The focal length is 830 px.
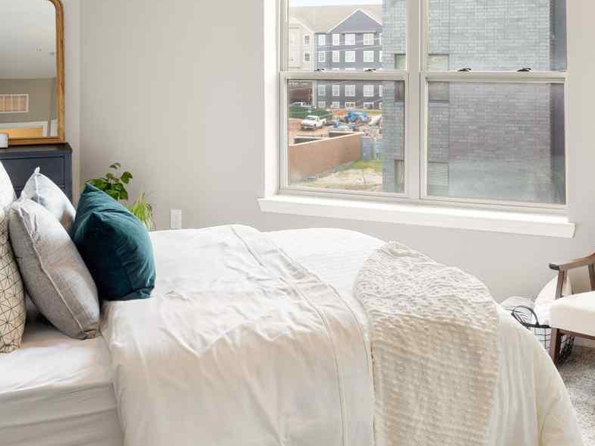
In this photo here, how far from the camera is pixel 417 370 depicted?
2.34 meters

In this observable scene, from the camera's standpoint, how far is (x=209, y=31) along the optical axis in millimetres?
4905

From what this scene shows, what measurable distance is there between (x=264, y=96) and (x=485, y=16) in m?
1.35

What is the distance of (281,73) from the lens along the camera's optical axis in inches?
193

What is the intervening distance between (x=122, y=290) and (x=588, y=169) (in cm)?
247

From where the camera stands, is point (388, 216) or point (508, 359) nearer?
point (508, 359)

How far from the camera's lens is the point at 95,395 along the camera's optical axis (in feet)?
7.27

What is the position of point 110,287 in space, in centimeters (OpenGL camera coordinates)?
(-56, -19, -262)

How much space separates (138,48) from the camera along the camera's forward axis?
16.7ft

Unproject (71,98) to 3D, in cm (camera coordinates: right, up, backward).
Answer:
(-139, 78, -524)

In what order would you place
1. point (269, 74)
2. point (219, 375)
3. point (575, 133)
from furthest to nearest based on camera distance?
point (269, 74)
point (575, 133)
point (219, 375)

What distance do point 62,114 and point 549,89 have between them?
290cm

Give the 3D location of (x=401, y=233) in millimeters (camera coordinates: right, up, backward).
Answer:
(580, -54, -4543)

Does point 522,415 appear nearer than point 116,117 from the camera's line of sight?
Yes

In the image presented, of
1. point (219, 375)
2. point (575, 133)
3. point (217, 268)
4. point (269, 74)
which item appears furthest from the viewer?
point (269, 74)

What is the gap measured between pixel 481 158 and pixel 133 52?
2.22 m

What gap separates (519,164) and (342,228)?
1018 millimetres

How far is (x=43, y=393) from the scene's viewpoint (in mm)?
2189

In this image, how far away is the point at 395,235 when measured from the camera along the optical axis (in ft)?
15.0

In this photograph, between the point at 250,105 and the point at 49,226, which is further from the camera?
the point at 250,105

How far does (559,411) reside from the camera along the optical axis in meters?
2.46

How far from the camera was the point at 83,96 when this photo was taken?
5247mm

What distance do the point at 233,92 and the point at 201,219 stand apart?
80 cm
